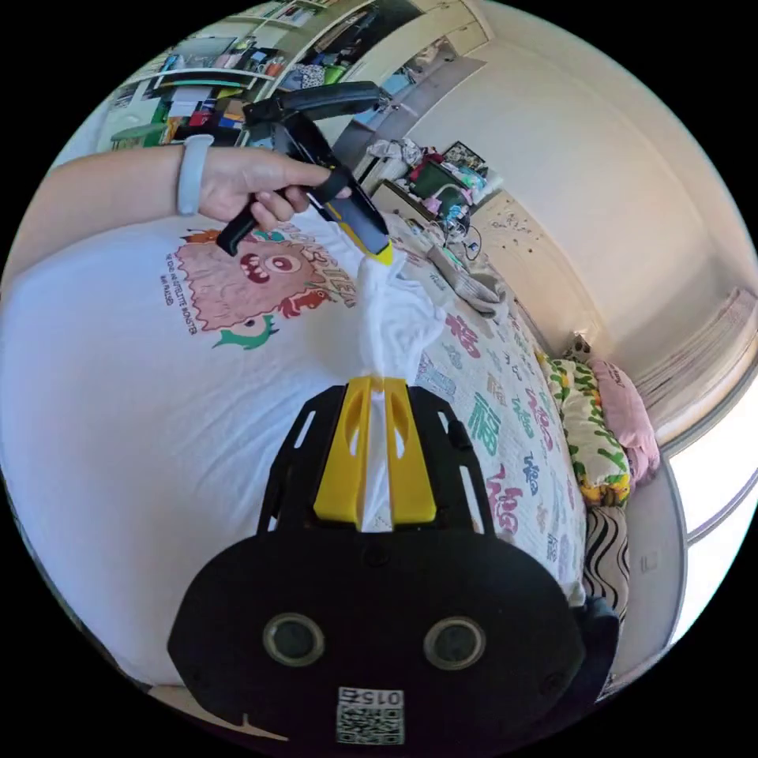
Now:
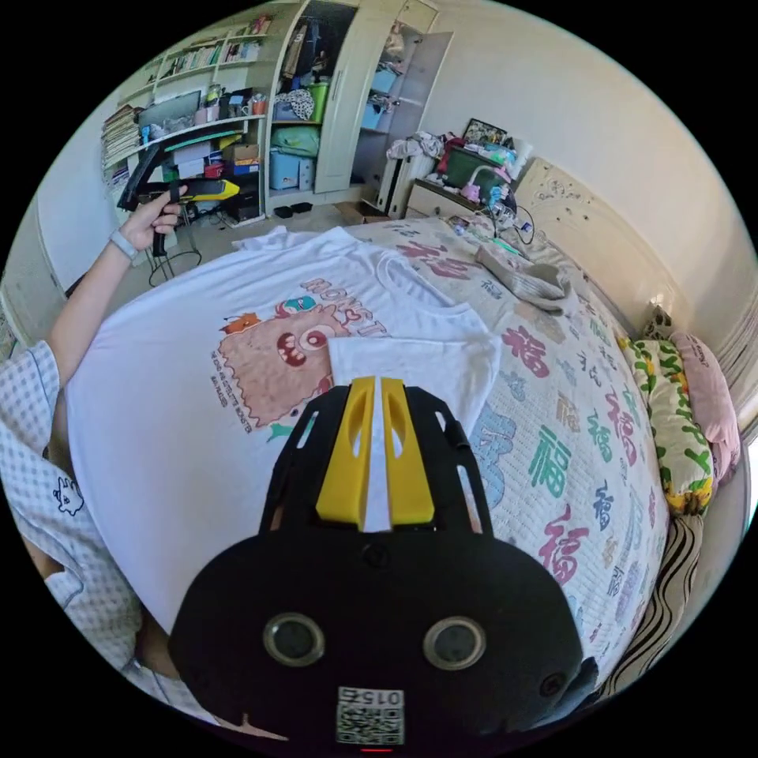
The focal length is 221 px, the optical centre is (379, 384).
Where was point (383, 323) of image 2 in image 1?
[346, 272]
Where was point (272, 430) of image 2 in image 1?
[221, 336]
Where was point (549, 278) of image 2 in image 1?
[488, 285]
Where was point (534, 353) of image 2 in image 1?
[468, 338]
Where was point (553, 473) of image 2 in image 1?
[488, 433]
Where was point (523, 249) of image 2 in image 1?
[466, 263]
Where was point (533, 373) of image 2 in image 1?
[467, 352]
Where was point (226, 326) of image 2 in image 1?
[188, 236]
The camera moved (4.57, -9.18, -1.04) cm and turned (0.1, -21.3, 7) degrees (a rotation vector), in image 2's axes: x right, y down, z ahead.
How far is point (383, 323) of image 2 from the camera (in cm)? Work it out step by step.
Match in image 1: (346, 272)
Lens distortion: too large to triangulate
Estimated depth: about 37.8 cm
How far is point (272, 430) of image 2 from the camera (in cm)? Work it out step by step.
Match in image 1: (221, 336)
Lens distortion: too large to triangulate
Estimated depth: about 25.2 cm
